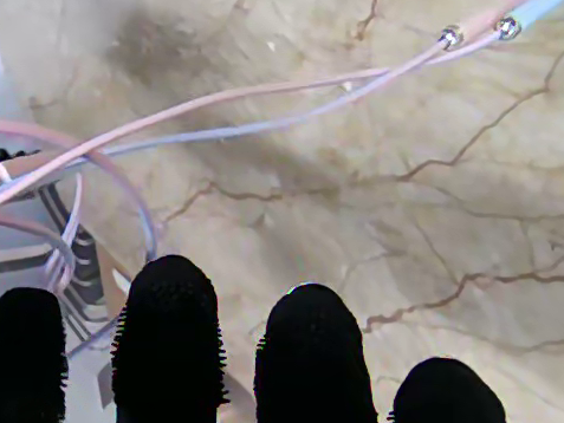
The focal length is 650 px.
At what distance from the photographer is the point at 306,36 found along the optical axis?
0.969 feet

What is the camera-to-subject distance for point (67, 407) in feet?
2.206

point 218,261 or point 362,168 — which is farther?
point 218,261

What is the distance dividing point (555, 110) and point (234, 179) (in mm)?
226

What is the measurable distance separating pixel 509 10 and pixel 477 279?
0.108 metres

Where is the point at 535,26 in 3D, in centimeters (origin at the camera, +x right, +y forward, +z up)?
(6.9, 21.3, 5.0)

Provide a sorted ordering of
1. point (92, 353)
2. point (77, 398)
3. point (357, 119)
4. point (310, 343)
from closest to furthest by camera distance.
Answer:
1. point (310, 343)
2. point (357, 119)
3. point (77, 398)
4. point (92, 353)

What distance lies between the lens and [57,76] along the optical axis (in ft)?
2.064

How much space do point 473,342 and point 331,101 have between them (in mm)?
122

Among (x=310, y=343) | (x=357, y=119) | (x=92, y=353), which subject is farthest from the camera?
(x=92, y=353)

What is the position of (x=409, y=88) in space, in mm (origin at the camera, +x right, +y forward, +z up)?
(44, 263, 43)

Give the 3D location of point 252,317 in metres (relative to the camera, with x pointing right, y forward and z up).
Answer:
(-0.023, 0.508, -0.083)

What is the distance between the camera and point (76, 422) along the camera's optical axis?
65.1cm

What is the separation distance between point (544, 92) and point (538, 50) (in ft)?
0.042

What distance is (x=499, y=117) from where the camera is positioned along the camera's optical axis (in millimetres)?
237

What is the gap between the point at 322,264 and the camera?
377 millimetres

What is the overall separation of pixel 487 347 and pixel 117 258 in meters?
0.594

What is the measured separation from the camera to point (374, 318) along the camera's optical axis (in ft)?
1.178

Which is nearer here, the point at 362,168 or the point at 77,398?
the point at 362,168

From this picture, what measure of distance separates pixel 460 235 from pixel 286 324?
17.8cm

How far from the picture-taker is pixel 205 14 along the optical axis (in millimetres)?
354

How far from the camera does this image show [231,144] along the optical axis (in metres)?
0.399

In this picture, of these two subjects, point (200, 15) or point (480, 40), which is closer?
point (480, 40)
